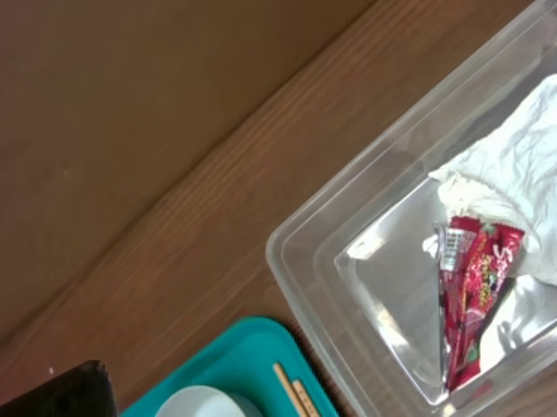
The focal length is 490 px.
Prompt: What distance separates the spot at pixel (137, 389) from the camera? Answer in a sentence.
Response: Measured from the camera, the spot at pixel (137, 389) is 559mm away.

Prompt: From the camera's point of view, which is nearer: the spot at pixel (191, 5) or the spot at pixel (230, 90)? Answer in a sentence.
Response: When the spot at pixel (191, 5) and the spot at pixel (230, 90) are compared by distance to the camera, the closer is the spot at pixel (191, 5).

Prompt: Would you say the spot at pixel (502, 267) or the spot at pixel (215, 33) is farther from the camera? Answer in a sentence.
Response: Of the spot at pixel (502, 267) and the spot at pixel (215, 33), the camera is farther from the spot at pixel (215, 33).

